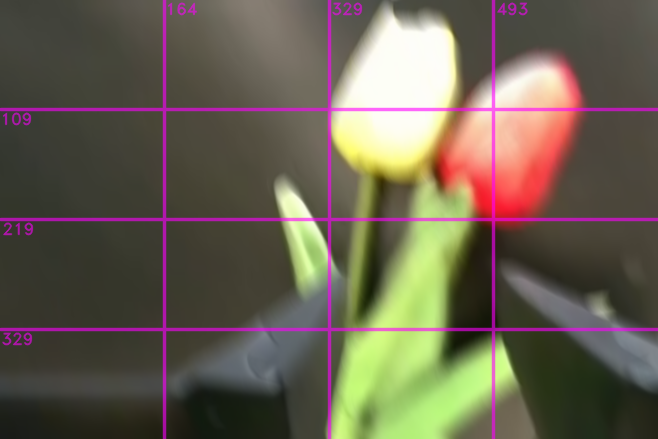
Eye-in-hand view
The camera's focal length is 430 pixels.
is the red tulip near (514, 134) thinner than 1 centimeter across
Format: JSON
{"estimate": false}

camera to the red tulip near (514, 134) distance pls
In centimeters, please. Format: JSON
{"estimate_cm": 10.8}

